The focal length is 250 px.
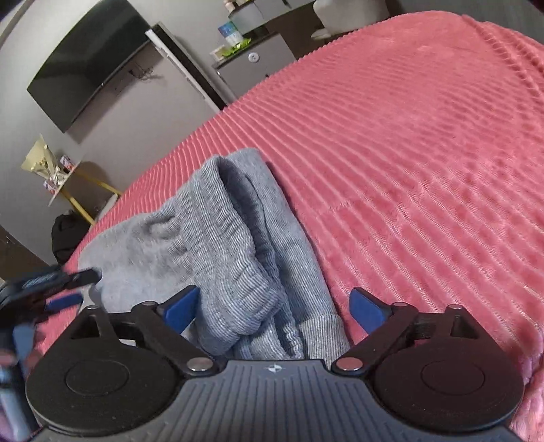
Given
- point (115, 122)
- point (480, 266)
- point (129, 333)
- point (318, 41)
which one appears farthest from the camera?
point (115, 122)

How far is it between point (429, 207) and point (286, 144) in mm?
198

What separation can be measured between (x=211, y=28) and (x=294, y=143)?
1.717 m

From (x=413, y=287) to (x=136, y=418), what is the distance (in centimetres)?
15.4

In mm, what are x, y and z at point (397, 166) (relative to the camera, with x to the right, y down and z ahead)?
(107, -57, 196)

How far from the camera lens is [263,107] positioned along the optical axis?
419 millimetres

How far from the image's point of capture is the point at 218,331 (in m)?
0.131

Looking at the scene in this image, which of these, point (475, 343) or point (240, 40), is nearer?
point (475, 343)

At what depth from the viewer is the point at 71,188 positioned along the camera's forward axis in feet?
5.355

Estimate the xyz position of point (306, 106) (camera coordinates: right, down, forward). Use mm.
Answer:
(47, -189, 343)

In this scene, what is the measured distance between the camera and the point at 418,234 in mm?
154

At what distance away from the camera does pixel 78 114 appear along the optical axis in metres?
1.336

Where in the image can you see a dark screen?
(88,61)

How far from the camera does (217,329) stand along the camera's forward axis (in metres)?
0.131

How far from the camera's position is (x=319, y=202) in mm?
219

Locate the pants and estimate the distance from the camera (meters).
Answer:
(142, 251), 0.234 meters

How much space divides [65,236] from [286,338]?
2216 mm

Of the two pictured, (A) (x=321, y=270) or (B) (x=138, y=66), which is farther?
(B) (x=138, y=66)

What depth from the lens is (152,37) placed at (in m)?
1.075
